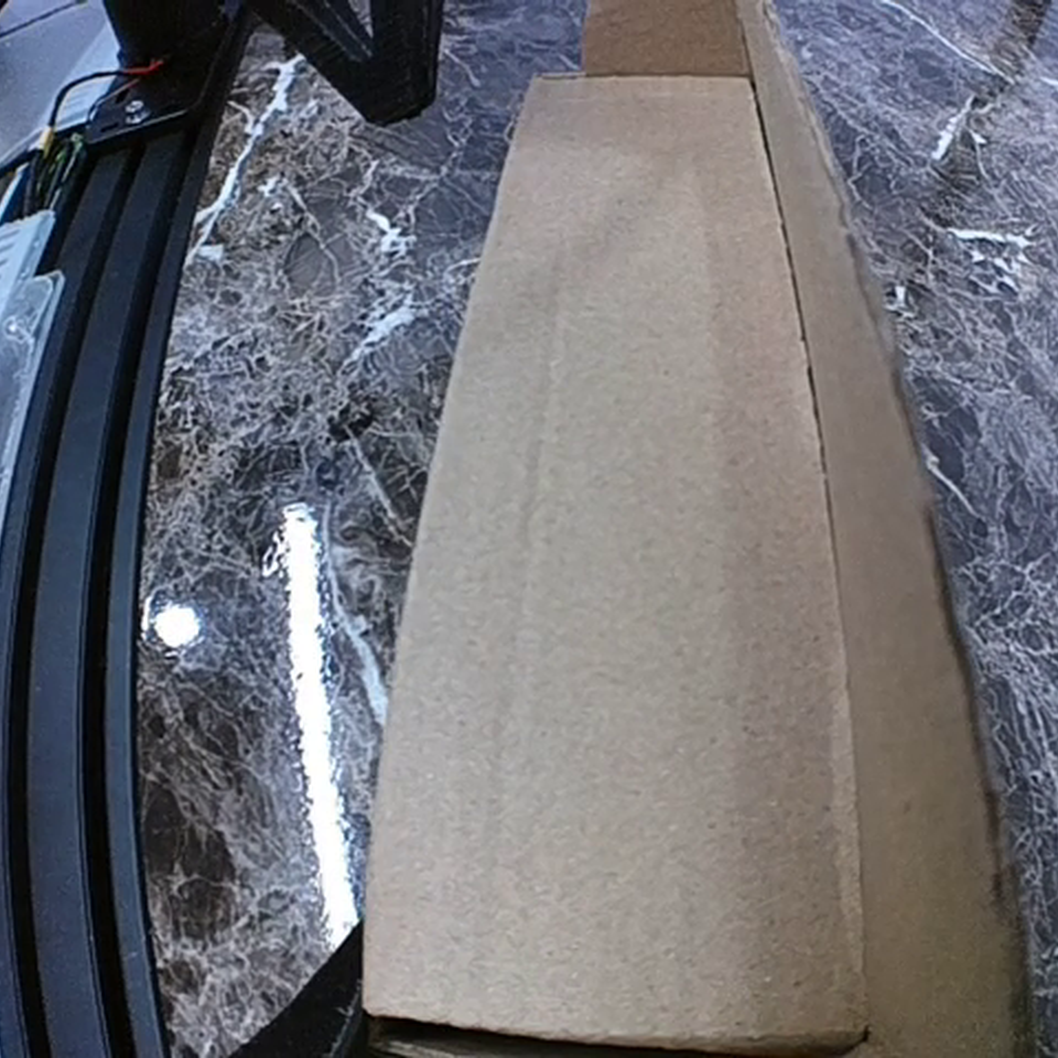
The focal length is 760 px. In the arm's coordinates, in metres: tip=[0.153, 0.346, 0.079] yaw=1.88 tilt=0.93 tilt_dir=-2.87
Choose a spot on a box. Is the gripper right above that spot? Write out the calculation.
Box: pixel (686, 816)
Where the gripper would land: (621, 914)
Gap right in the image ≈ 0.004 m
Gap up in the image ≈ 0.010 m
Image right, in the arm's axes = (cos(yaw), sin(yaw)) = (cos(1.88), sin(1.88)) = (-0.304, 0.953)
Image up, in the arm's axes = (-sin(yaw), cos(yaw)) = (-0.953, -0.304)
Move = gap right × image right + gap up × image up = 0.004 × (-0.304, 0.953) + 0.010 × (-0.953, -0.304) = (-0.011, 0.001) m
Goal = tip + move = (0.153, 0.346) + (-0.011, 0.001) = (0.142, 0.347) m
Distance to move = √((-0.011)² + 0.001²) = 0.011 m
Lined up (within 0.02 m)? 0.011 < 0.02, so yes
